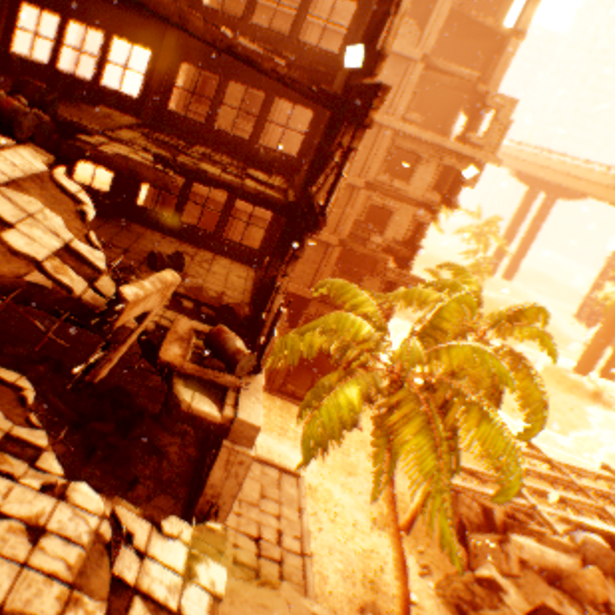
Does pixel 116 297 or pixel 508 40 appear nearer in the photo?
pixel 116 297

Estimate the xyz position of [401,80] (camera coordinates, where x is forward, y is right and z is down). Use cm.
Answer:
(3123, 412, -1070)

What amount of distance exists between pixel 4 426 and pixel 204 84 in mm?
30400

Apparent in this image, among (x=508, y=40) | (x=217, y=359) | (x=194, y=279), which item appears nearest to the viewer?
(x=217, y=359)

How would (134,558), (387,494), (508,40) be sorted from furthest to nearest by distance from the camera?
(508,40) → (387,494) → (134,558)

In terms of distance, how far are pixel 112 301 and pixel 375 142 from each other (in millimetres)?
27493

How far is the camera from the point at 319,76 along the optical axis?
17.7m

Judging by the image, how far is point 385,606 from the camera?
23.2m

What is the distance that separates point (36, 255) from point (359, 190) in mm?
27027

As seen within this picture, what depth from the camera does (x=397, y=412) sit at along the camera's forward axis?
1857 cm

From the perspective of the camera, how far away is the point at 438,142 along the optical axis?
31.8m

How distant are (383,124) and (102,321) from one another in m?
27.3

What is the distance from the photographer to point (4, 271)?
235 inches

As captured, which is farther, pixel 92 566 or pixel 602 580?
pixel 602 580

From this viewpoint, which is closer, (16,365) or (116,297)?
(116,297)

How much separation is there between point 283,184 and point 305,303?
59.6ft

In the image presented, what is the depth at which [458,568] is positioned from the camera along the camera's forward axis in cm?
1790

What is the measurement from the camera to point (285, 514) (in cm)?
2527

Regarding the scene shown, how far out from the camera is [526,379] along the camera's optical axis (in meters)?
27.1

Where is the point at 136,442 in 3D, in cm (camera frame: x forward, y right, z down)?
(1326, -370, 291)

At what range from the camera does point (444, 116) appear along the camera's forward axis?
136ft

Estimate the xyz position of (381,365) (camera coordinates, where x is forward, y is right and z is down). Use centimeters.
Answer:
(2158, 219, 185)

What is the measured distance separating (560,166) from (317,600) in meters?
71.8
